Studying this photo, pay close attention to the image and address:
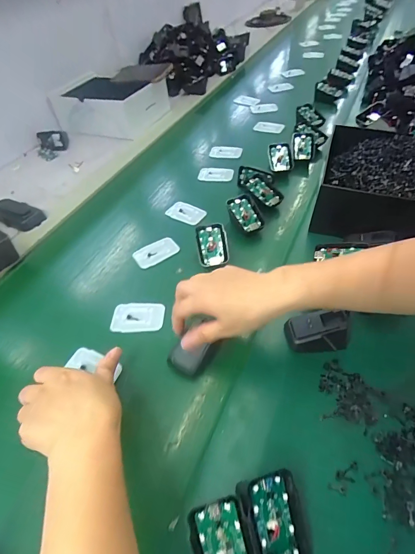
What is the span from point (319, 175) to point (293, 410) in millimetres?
460

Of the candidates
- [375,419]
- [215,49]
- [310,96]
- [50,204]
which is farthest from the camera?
[215,49]

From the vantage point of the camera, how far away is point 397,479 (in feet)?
0.904

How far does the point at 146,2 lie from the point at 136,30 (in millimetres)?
96

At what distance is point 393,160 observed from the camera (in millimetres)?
452

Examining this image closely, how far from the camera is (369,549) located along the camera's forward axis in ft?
0.823

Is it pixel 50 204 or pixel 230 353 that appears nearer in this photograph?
pixel 230 353

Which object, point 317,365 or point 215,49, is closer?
point 317,365

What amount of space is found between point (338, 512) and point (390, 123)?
0.681 meters

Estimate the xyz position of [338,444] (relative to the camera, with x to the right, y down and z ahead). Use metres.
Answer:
(0.125, 0.160, 0.299)

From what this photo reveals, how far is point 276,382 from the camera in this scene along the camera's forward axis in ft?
1.135

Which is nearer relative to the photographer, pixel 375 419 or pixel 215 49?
pixel 375 419

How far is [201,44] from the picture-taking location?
3.237 ft

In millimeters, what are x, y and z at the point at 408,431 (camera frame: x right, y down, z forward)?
(194, 149, 302)

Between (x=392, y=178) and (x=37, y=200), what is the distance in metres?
0.630

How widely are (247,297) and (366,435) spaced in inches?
6.96

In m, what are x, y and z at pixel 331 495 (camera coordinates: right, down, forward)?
(0.110, 0.194, 0.276)

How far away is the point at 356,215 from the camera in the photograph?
44.0 cm

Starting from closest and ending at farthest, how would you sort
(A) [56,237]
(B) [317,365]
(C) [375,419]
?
1. (C) [375,419]
2. (B) [317,365]
3. (A) [56,237]

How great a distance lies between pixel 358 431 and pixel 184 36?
114.1cm

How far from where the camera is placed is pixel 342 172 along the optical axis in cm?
47.1

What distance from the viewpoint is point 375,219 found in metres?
0.435

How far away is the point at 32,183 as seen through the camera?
648mm
